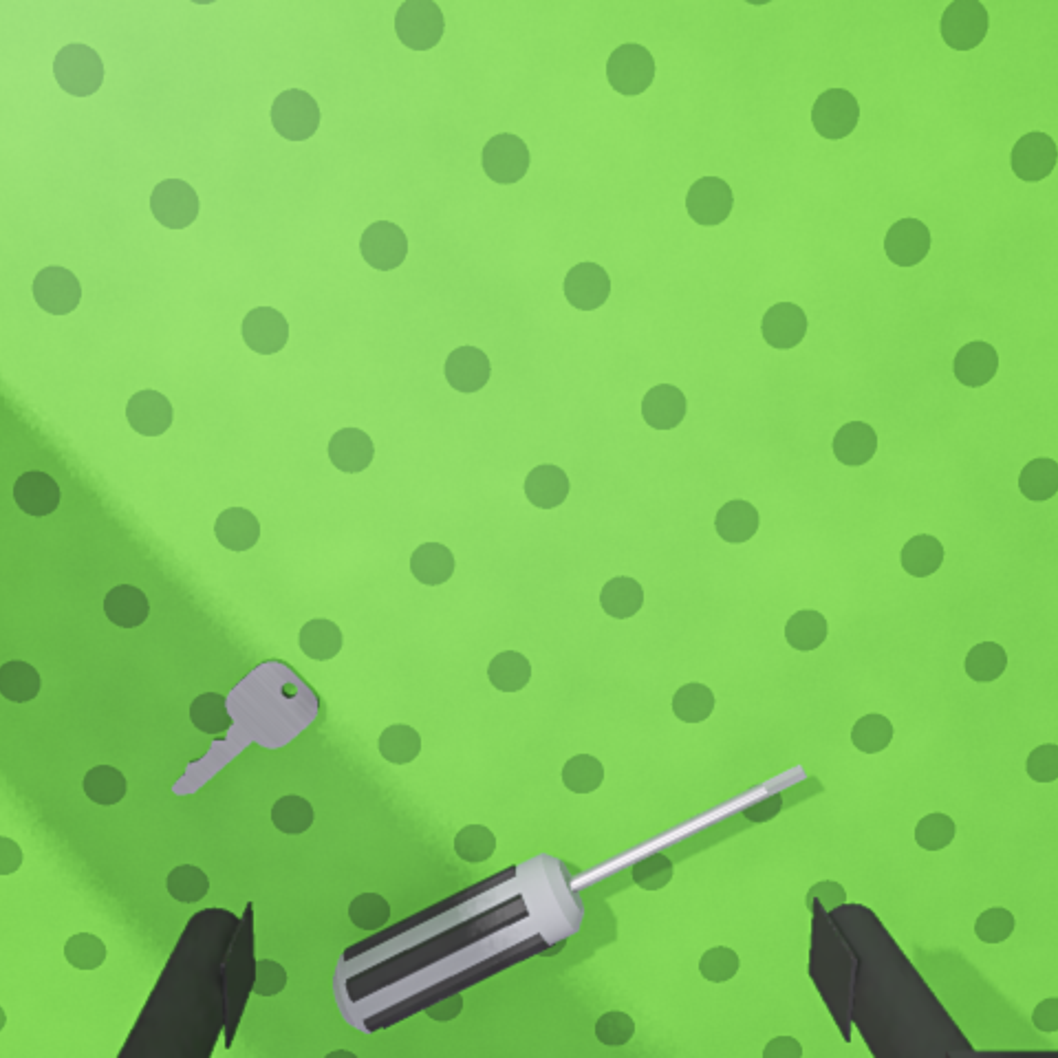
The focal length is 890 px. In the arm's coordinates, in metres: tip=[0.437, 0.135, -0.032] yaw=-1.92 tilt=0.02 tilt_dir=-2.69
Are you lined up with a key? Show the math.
Key: pixel (256, 719)
Going straight down, the gripper lands at: (515, 775)
Error right in the image ≈ -0.062 m
Error up in the image ≈ 0.017 m
Image right, in the arm's axes = (cos(yaw), sin(yaw)) = (cos(-1.92), sin(-1.92)) = (-0.342, -0.940)
Image up, in the arm's axes = (-sin(yaw), cos(yaw)) = (0.940, -0.342)
Move = error right × image right + error up × image up = -0.062 × (-0.342, -0.940) + 0.017 × (0.940, -0.342) = (0.037, 0.052) m
Target = tip + move = (0.437, 0.135) + (0.037, 0.052) = (0.474, 0.187) m
Length of the move = √(0.037² + 0.052²) = 0.064 m
Lined up (within 0.02 m)? 0.064 ≥ 0.02, so no
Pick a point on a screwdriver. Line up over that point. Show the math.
Screwdriver: pixel (492, 924)
Going straight down, the gripper lands at: (515, 775)
Error right in the image ≈ -0.007 m
Error up in the image ≈ -0.027 m
Image right, in the arm's axes = (cos(yaw), sin(yaw)) = (cos(-1.92), sin(-1.92)) = (-0.342, -0.940)
Image up, in the arm's axes = (-sin(yaw), cos(yaw)) = (0.940, -0.342)
Move = error right × image right + error up × image up = -0.007 × (-0.342, -0.940) + (-0.027) × (0.940, -0.342) = (-0.023, 0.016) m
Target = tip + move = (0.437, 0.135) + (-0.023, 0.016) = (0.414, 0.151) m
Length of the move = √((-0.023)² + 0.016²) = 0.028 m
Lined up to begin with (within 0.02 m)? 0.028 ≥ 0.02, so no
